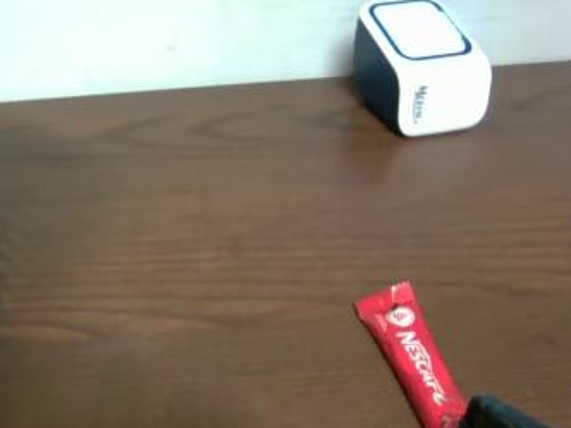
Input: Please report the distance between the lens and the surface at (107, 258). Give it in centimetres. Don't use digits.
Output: Thirty-six centimetres.
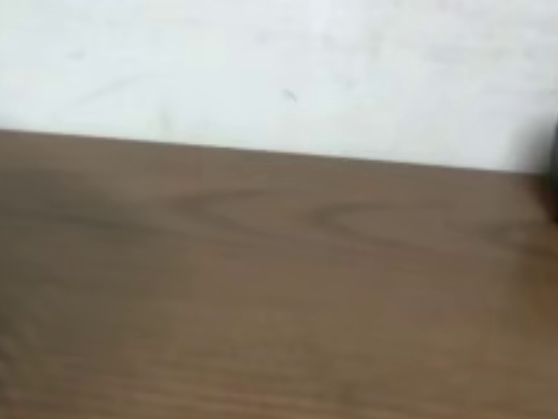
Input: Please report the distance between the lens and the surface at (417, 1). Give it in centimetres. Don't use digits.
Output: Fifty-seven centimetres.
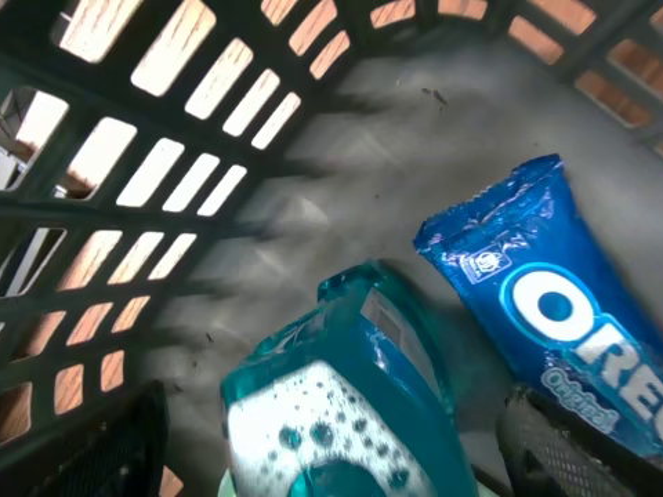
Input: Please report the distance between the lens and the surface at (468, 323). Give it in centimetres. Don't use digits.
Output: Nineteen centimetres.
